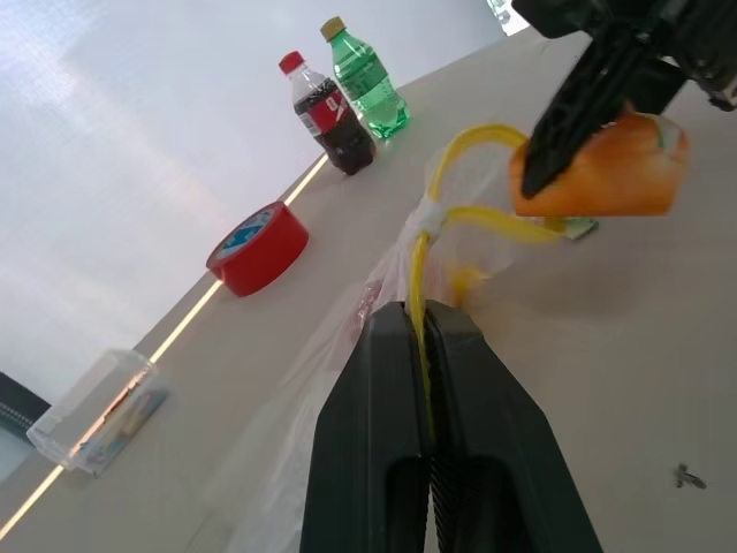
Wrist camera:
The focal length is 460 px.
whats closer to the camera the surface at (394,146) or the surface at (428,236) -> surface at (428,236)
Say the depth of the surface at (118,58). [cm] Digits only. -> 72.6
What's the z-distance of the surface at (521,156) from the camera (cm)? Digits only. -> 20.5
